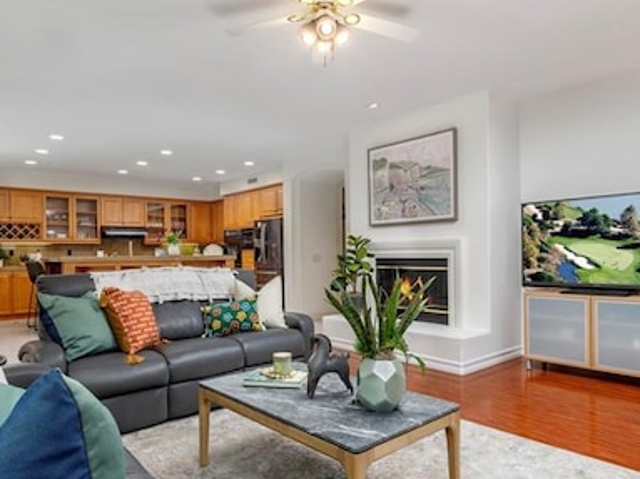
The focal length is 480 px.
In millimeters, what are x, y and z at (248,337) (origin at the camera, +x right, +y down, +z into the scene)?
(-526, 730, 3464)

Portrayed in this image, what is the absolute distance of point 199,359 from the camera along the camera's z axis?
3106mm

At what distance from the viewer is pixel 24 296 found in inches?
300

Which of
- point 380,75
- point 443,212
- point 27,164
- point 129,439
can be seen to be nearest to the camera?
point 129,439

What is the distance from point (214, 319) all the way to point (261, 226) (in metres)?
4.60

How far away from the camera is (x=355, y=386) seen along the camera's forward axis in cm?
216

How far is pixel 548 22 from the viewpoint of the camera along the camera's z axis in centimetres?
316

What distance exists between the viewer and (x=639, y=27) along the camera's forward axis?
3.25 meters

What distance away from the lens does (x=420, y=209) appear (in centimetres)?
500

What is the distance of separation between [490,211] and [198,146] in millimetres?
3805

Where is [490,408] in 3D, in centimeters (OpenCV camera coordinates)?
(119, 118, 325)

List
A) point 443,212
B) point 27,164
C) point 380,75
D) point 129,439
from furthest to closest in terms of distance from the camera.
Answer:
1. point 27,164
2. point 443,212
3. point 380,75
4. point 129,439

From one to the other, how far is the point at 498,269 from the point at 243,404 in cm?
327

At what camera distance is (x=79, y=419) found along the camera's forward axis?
743 mm

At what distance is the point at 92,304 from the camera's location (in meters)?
3.12

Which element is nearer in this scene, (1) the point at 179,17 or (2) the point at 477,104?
(1) the point at 179,17

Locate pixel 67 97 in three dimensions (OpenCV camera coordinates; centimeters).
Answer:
(-225, -125, 440)

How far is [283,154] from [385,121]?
6.79 ft

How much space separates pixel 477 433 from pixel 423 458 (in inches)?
21.3

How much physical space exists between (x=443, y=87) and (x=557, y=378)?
2.72 meters

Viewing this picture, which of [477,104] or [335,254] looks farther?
[335,254]

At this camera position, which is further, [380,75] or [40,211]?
[40,211]

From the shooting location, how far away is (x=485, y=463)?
7.75ft
